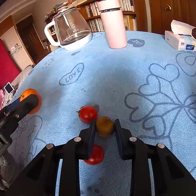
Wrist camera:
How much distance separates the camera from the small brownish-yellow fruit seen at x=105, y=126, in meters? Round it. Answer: 0.11 m
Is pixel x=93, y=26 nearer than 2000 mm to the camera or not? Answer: yes
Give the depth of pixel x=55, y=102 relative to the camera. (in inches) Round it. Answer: 7 in
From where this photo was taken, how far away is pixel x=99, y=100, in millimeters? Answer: 160 mm
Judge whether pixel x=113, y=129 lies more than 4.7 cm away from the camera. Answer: yes
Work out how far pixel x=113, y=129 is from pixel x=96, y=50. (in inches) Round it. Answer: 10 in
